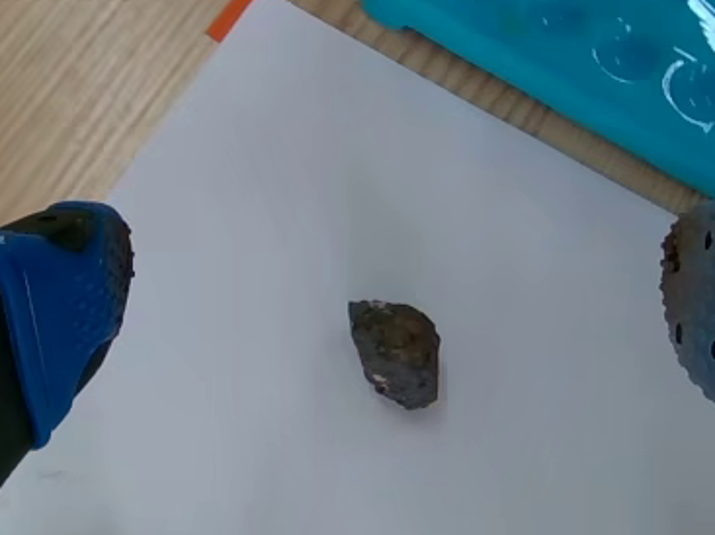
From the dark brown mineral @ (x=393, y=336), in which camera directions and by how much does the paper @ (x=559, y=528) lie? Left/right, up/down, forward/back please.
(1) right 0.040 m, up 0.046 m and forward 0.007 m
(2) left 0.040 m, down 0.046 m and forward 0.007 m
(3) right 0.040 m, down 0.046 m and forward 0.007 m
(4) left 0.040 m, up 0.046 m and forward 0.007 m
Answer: (3)
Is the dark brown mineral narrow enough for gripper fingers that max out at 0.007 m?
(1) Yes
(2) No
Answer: (2)
